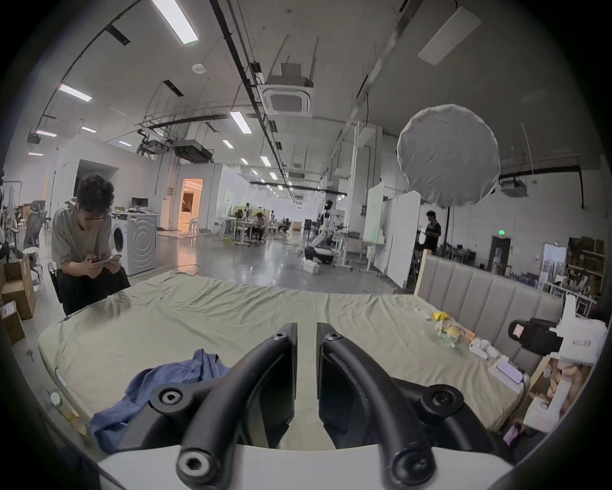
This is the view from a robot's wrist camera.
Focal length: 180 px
The distance from the camera to the surface at (x=352, y=175) is 615 centimetres.
The depth of the surface at (x=353, y=236) is 449 centimetres.
From the viewpoint of this photo, the surface at (x=328, y=157) is 814 centimetres away.
